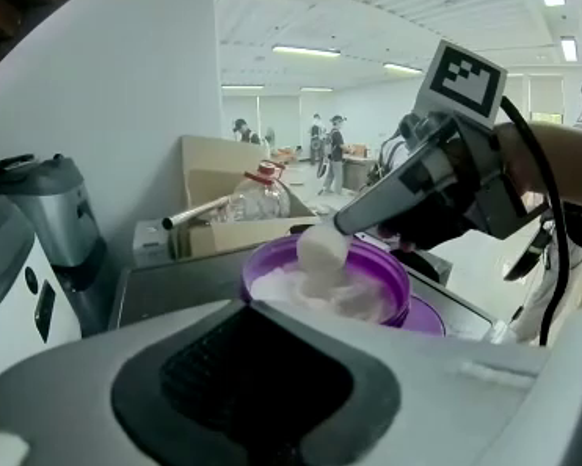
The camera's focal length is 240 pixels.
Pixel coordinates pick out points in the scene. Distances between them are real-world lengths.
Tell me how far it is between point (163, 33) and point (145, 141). About 63 cm.
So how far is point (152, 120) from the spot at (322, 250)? About 130 cm.
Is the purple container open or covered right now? It is open, with its white contents showing.
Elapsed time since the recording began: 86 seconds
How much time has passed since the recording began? 86 seconds
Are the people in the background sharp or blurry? They look rather blurry.
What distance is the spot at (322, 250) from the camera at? About 22 cm.
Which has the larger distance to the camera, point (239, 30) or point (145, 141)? Point (239, 30).
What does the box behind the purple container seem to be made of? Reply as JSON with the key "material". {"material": "cardboard"}
